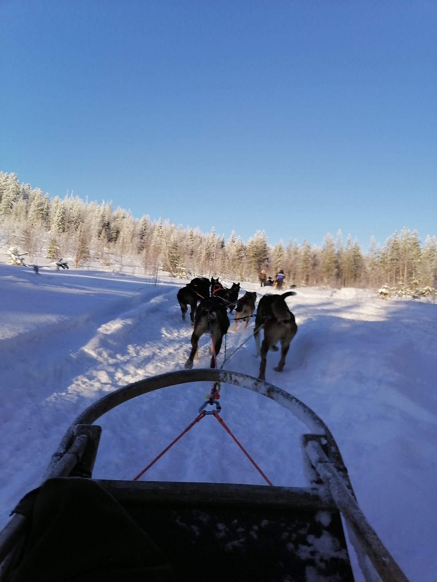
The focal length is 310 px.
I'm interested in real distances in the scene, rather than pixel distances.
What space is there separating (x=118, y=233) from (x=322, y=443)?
76641mm

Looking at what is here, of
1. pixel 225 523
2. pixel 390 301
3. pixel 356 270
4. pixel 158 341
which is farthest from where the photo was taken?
pixel 356 270

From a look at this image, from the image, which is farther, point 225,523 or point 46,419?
point 46,419

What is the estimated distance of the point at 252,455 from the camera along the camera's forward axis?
302 cm

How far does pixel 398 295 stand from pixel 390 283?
16130 millimetres

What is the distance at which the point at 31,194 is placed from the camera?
78000mm

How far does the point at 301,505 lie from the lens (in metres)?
1.15

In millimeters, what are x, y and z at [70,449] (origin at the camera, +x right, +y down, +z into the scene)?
(-600, 644, 1255)

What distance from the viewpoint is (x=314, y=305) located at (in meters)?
12.3

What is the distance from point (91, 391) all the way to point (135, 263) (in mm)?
57443

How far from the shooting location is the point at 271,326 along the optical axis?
569cm

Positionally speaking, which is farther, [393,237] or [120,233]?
[120,233]

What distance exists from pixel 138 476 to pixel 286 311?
413 cm

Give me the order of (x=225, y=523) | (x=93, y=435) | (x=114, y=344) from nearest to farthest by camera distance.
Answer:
1. (x=225, y=523)
2. (x=93, y=435)
3. (x=114, y=344)

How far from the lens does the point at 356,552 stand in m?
1.08

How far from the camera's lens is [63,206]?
228ft

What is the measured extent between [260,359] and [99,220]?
239ft

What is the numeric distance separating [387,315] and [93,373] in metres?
8.24

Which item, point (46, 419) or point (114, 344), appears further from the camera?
point (114, 344)

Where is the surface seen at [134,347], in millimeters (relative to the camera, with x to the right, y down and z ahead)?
(-1813, 1223, 6688)

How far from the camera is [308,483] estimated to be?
1344 millimetres

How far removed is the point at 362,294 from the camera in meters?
29.6

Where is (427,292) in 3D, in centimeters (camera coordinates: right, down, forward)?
(2462, 15, 3644)
